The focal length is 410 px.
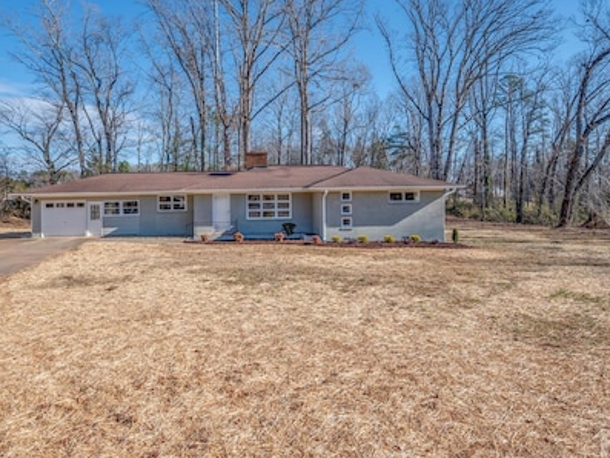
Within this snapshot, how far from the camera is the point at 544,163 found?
32455mm

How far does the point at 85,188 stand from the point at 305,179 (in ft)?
32.5

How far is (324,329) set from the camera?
555 cm

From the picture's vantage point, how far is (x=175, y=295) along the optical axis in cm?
713

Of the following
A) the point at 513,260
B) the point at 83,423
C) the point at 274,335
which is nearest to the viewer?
the point at 83,423

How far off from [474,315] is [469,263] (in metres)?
5.28

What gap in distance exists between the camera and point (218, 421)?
325 cm

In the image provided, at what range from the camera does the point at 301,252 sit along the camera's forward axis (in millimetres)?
13241

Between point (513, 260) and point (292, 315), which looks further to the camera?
point (513, 260)

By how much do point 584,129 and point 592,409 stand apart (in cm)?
2468

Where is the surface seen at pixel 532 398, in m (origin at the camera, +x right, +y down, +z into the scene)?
(1.92, 1.43, 3.86)

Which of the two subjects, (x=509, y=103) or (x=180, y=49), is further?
(x=509, y=103)

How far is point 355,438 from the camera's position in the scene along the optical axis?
3119 millimetres

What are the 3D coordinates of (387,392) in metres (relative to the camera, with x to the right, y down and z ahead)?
(0.71, 1.43, 3.85)

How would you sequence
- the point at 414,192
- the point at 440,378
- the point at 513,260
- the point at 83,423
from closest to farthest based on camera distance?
1. the point at 83,423
2. the point at 440,378
3. the point at 513,260
4. the point at 414,192

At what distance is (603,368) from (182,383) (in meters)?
4.26

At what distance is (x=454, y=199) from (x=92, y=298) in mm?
30917

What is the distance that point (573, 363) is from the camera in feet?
15.6

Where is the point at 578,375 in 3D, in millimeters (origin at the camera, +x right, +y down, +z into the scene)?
(2644, 1404, 4424)

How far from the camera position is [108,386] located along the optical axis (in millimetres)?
3739

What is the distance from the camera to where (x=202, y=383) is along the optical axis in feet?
12.7

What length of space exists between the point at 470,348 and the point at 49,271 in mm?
8804

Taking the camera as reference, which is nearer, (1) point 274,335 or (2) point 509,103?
(1) point 274,335
